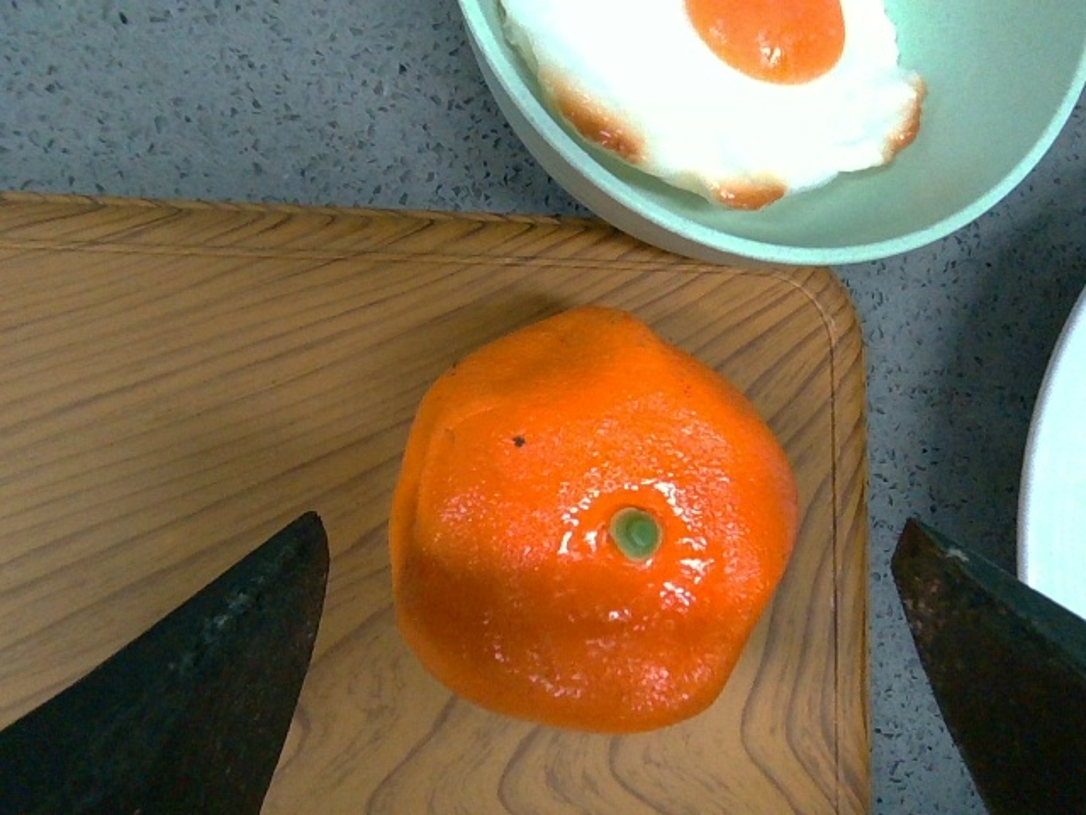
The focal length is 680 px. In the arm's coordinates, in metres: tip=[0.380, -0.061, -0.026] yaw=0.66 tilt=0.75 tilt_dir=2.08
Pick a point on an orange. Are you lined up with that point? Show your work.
Orange: at (594, 518)
Where the gripper would land if lowered straight down: (610, 540)
Offset right in the picture ≈ -0.003 m
Offset up in the picture ≈ 0.002 m
Picture right, in the arm's axes = (cos(yaw), sin(yaw)) = (cos(0.66), sin(0.66)) = (0.790, 0.613)
Picture up, in the arm's axes = (-sin(yaw), cos(yaw)) = (-0.613, 0.790)
Move = offset right × picture right + offset up × picture up = -0.003 × (0.790, 0.613) + 0.002 × (-0.613, 0.790) = (-0.004, 0.000) m
New position = tip + move = (0.380, -0.061) + (-0.004, 0.000) = (0.376, -0.061) m
Length of the move = √((-0.004)² + 0.000²) = 0.004 m
Lined up (within 0.02 m)? 0.004 < 0.02, so yes
